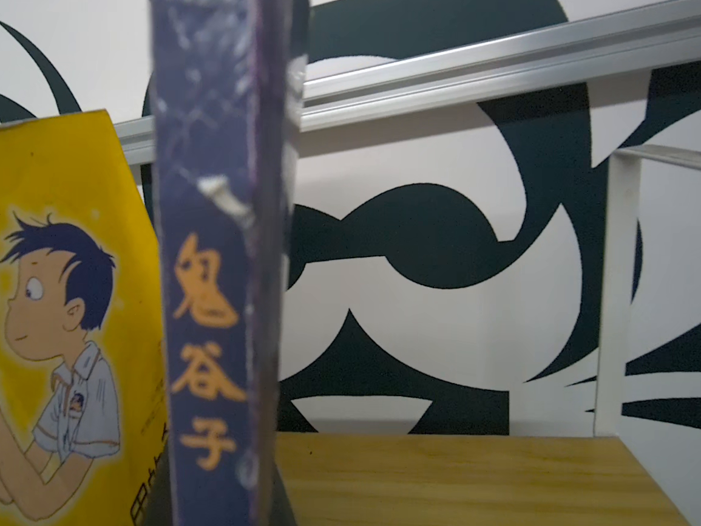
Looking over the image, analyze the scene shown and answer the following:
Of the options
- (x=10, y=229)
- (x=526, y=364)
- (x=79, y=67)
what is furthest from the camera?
(x=526, y=364)

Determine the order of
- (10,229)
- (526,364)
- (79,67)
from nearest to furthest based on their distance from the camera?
1. (10,229)
2. (79,67)
3. (526,364)

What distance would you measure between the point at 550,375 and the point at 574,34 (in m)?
0.23

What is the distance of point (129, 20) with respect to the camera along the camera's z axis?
261 mm

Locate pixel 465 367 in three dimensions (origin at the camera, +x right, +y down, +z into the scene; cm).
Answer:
(8.5, 7.8, 37.0)

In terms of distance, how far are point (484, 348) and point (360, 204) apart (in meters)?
0.15

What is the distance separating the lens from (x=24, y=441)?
3.93 inches

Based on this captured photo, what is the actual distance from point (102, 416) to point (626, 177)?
0.802ft

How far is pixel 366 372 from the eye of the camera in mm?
369

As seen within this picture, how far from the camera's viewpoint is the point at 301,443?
269 millimetres

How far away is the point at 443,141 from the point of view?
30.8 centimetres

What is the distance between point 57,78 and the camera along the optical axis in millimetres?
270

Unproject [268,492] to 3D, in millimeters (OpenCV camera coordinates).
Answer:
(-12, 32, 61)

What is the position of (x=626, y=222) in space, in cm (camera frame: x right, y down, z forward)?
(12.5, -1.9, 23.8)

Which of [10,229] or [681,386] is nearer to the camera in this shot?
[10,229]

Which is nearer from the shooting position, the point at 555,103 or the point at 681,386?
the point at 555,103

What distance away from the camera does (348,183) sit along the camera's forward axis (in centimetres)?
31.5

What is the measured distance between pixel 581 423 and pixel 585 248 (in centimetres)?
13.6

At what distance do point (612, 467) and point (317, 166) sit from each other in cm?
23.2

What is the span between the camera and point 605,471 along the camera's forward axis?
0.847 ft

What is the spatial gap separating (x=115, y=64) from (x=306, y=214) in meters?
0.18

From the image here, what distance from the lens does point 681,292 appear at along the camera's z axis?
1.159ft

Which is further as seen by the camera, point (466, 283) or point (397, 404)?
point (397, 404)
